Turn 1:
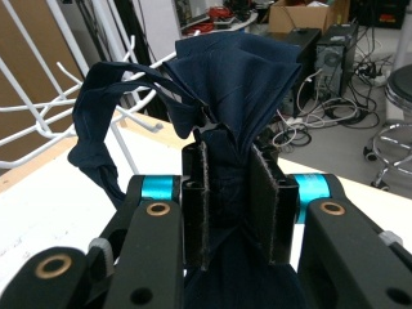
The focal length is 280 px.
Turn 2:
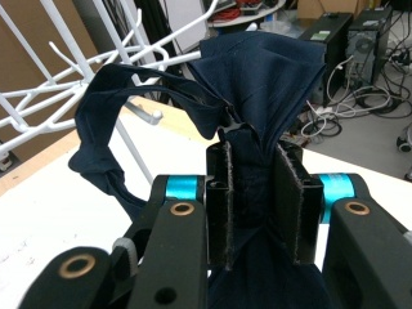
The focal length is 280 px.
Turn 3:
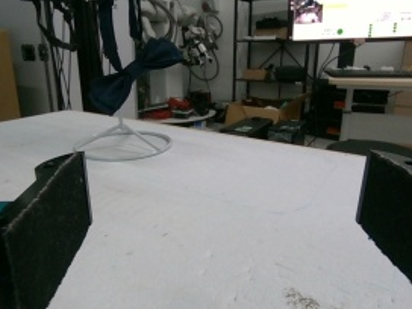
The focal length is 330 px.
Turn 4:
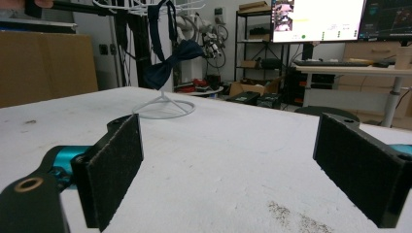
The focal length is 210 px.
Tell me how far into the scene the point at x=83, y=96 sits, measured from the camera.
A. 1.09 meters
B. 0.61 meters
B
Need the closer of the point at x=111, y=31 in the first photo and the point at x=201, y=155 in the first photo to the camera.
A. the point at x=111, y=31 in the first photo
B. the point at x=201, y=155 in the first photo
B
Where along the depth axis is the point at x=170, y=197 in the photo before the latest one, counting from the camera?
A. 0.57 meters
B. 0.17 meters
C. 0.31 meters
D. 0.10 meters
C
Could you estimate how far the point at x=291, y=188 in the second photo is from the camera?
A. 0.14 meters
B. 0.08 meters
B
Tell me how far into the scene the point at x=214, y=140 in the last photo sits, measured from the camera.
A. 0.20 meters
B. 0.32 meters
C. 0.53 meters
B
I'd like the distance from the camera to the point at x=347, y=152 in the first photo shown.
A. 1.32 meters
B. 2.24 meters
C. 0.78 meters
A
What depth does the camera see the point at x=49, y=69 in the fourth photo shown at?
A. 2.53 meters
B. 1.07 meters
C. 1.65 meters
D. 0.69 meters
C
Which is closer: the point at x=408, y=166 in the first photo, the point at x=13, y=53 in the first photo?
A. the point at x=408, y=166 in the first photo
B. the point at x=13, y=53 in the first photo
A
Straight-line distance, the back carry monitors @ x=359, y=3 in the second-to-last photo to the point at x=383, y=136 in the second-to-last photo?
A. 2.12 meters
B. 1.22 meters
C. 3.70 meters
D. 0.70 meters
D
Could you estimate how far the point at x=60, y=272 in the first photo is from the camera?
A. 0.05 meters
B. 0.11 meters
A
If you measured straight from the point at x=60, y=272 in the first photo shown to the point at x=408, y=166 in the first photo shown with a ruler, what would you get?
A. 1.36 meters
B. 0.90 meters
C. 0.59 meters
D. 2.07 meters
A
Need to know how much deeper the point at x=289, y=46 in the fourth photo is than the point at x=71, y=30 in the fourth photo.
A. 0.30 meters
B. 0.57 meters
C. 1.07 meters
C
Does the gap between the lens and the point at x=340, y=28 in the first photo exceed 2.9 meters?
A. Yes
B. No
B
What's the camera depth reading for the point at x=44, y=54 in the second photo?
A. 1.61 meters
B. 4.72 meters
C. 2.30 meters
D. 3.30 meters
A
